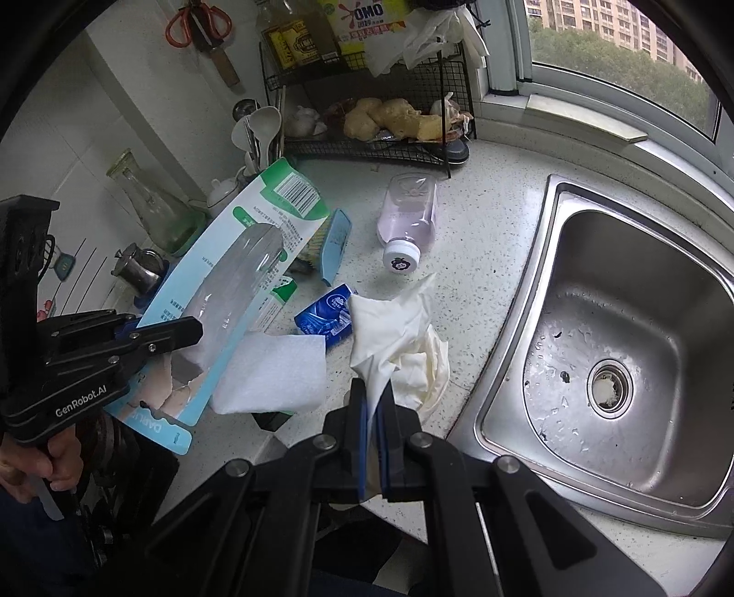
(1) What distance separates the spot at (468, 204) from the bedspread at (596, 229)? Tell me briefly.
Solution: The camera can't see the bedspread from here.
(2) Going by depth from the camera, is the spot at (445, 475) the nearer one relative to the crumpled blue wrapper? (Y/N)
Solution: Y
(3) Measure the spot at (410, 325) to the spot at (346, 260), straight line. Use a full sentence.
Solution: A string stretched from the spot at (410, 325) to the spot at (346, 260) would measure 24.3 cm.
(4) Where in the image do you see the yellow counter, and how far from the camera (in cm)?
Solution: I can't spot any yellow counter.
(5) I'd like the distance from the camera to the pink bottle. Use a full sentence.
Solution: The z-distance from the camera to the pink bottle is 30.0 cm.
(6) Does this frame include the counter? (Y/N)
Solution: Y
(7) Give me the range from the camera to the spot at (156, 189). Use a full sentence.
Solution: As far as I can tell, the spot at (156, 189) is 38.6 cm from the camera.
